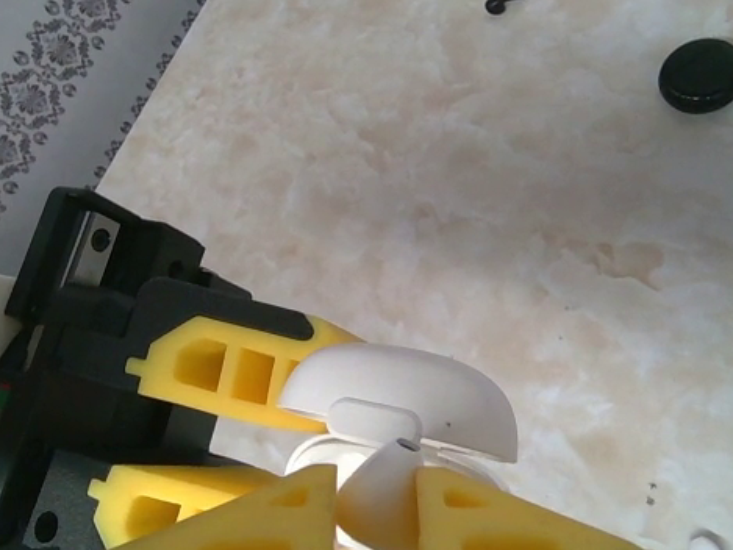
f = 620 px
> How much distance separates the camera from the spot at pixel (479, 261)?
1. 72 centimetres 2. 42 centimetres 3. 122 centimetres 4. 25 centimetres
2. 42 centimetres
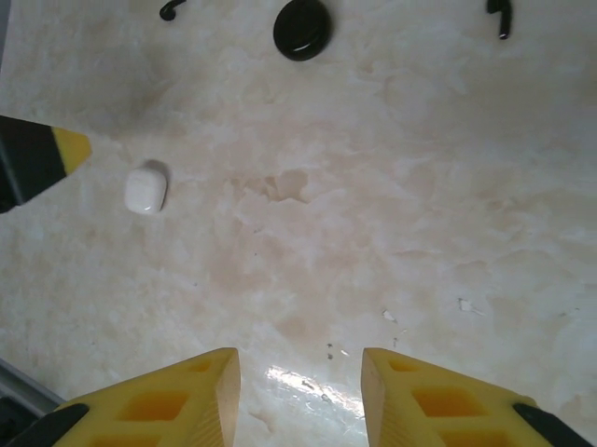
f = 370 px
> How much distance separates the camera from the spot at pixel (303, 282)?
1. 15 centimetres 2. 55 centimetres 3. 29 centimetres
3. 29 centimetres
